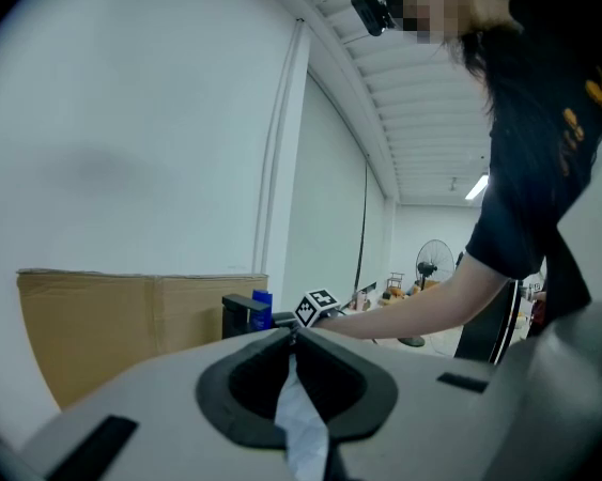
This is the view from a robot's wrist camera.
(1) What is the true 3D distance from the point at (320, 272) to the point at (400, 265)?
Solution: 3400 mm
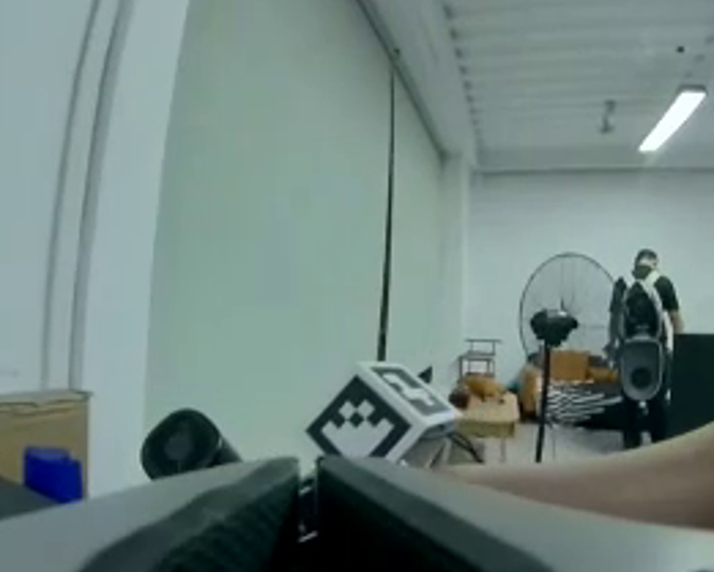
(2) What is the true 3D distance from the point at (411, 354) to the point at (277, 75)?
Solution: 2063 mm
